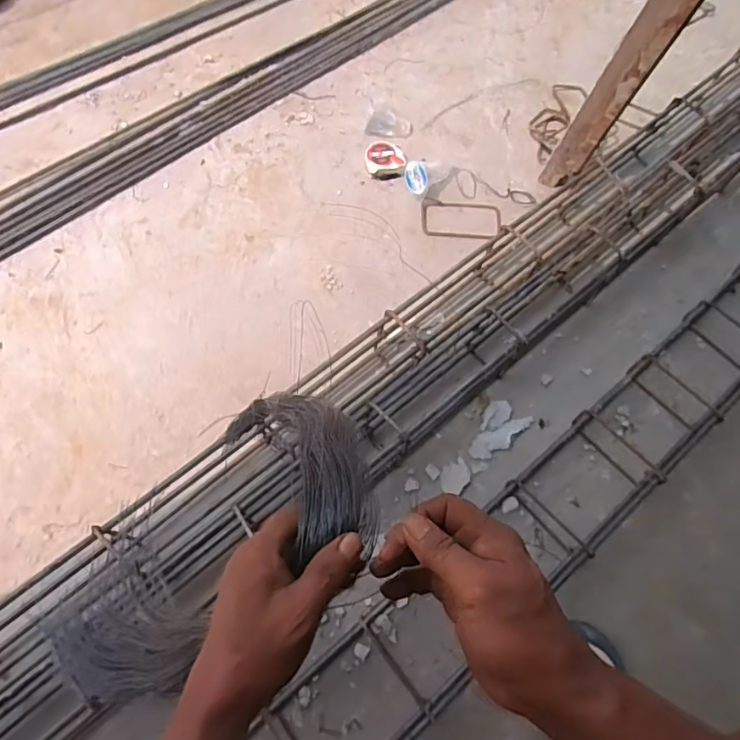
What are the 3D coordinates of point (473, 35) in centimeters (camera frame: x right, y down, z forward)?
(27.1, -87.9, 139.7)

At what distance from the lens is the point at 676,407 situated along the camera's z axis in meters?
0.94

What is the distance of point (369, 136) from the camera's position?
3.968 ft

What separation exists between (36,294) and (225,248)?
36.1 centimetres

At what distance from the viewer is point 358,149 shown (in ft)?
3.90

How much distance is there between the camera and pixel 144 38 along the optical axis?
1.38m

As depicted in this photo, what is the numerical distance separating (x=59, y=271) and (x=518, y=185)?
0.95 metres

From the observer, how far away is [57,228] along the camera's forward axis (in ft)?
3.53

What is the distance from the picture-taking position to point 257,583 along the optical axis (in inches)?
12.51

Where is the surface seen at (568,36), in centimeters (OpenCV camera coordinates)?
(52.6, -88.4, 141.2)

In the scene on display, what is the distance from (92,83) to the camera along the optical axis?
1.28m

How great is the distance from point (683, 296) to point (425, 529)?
96.1 centimetres

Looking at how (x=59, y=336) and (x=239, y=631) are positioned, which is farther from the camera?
(x=59, y=336)

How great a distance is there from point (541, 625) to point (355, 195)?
992 millimetres

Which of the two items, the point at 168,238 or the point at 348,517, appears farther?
the point at 168,238

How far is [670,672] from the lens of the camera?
29.78 inches

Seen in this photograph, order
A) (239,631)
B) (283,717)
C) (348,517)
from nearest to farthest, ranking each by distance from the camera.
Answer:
(239,631)
(348,517)
(283,717)

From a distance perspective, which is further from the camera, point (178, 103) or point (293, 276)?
point (178, 103)

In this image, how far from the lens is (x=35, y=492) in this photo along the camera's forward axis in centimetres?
84.7

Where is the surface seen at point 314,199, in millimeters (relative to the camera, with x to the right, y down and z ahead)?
(-116, -356, 1112)

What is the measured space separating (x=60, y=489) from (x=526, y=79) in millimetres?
1359

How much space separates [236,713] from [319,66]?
1389mm

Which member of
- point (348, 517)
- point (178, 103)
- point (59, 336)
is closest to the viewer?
point (348, 517)
